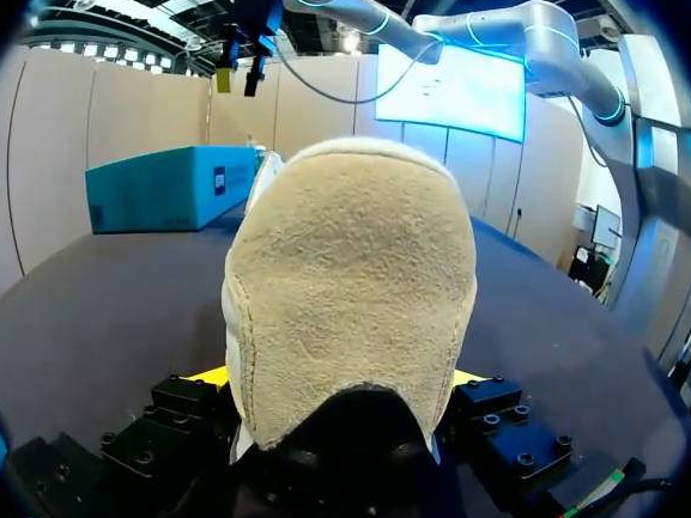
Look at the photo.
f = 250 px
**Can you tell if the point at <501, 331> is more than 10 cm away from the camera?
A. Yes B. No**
A

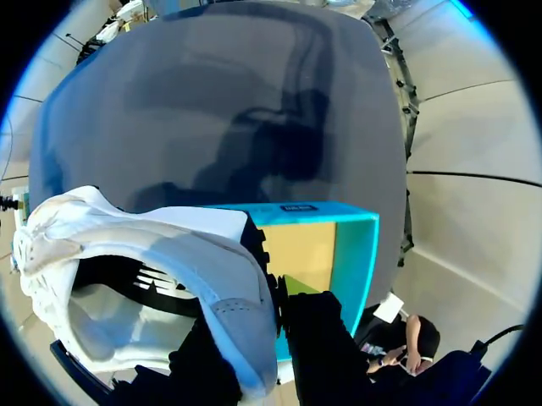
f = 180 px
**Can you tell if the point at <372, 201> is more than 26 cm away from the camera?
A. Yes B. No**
A

